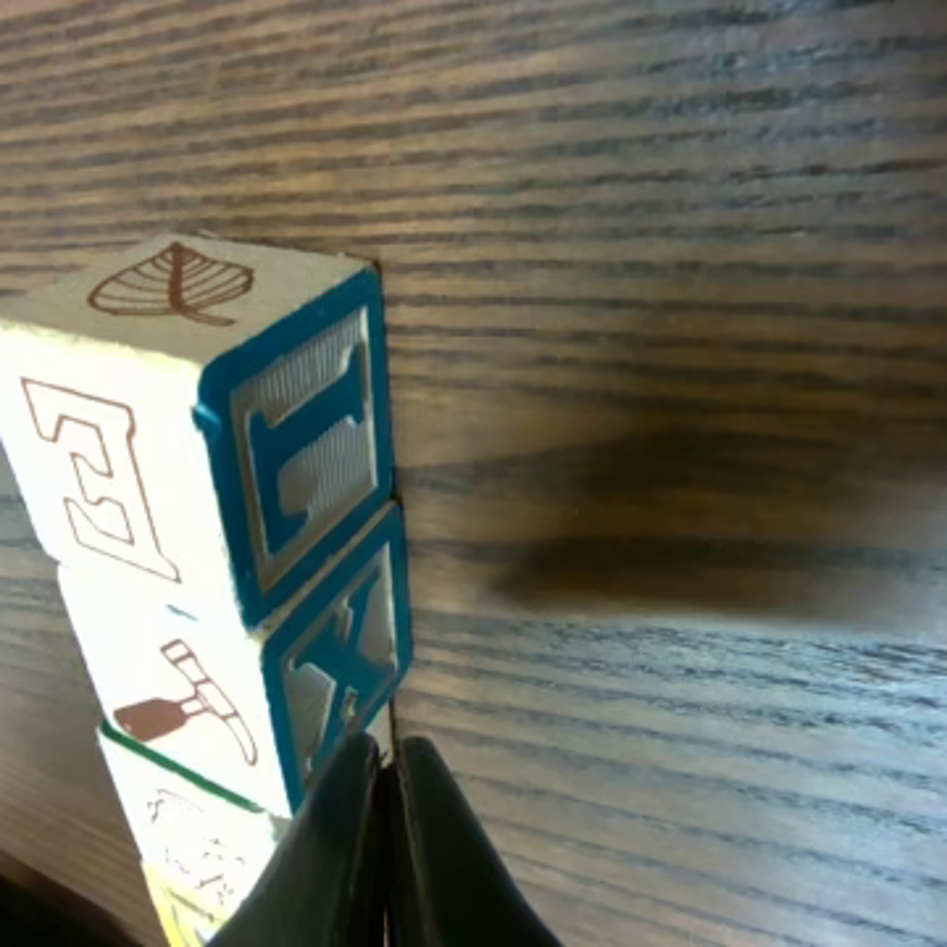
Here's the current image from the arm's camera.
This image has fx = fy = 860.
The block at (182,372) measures 4.2 centimeters across.
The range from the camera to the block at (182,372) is 7.4 centimeters.
